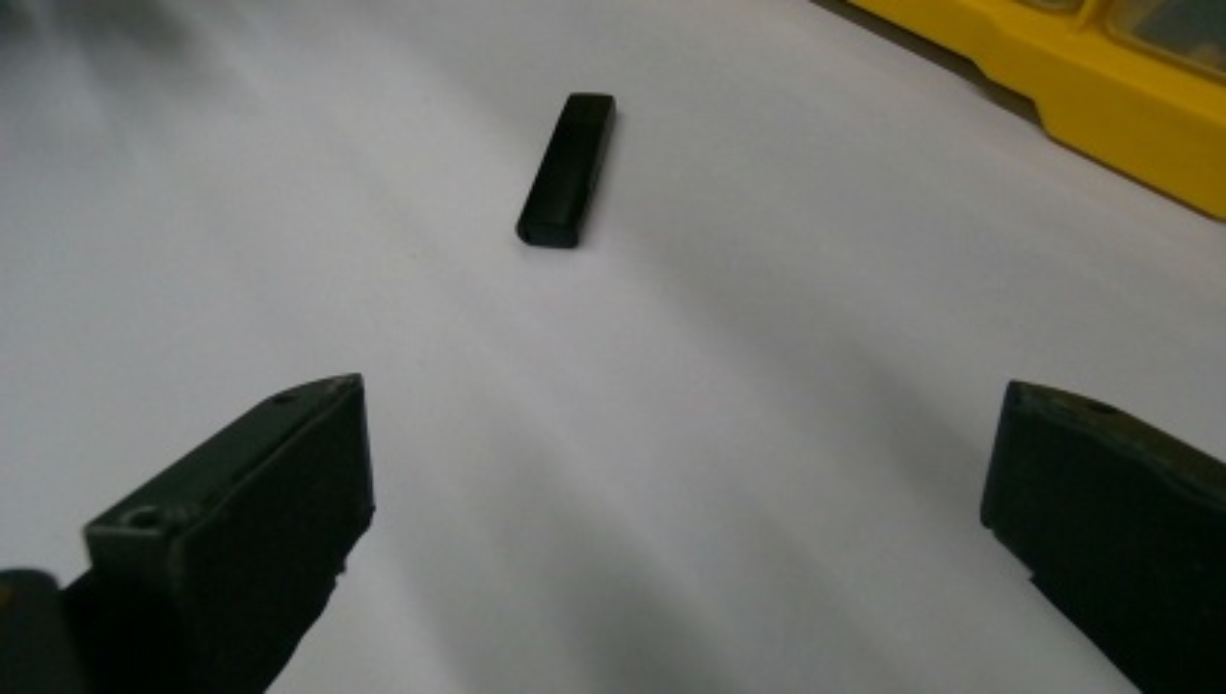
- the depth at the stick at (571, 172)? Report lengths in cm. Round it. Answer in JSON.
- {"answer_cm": 19}
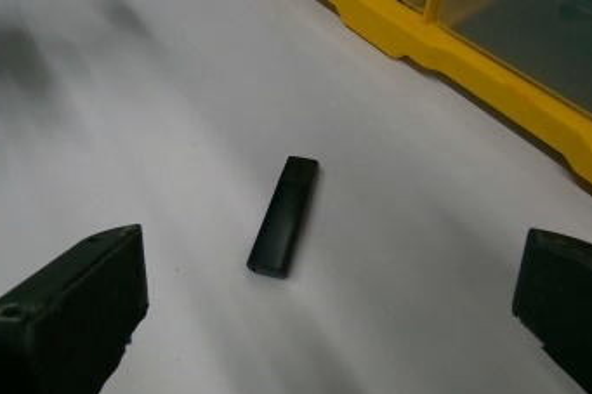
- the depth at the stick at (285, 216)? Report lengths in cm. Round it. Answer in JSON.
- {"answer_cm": 17}
